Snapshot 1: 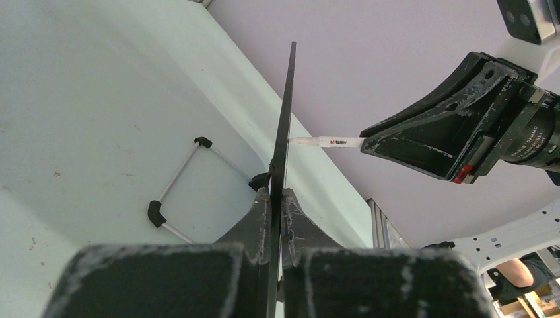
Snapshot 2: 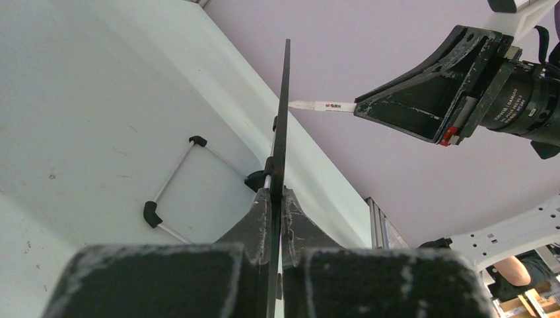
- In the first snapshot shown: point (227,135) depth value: 45.4 cm
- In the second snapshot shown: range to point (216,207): 34.8 cm
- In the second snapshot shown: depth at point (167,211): 29.0 cm
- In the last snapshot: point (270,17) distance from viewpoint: 72.1 cm
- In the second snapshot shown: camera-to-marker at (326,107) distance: 29.6 cm
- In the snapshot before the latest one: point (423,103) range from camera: 26.0 cm
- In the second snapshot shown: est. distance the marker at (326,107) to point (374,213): 58.5 cm
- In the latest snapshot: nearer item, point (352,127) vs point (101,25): point (101,25)
